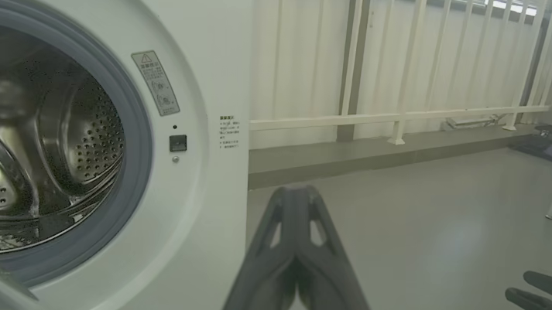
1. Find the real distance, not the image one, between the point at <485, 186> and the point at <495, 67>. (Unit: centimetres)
81.7 cm
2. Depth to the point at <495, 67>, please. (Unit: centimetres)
197.2 cm
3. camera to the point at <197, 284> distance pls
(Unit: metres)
0.571 m
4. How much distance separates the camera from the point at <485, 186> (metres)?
1.528 m
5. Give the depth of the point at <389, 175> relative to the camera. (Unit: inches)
62.8 in
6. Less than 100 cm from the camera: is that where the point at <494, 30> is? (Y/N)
N
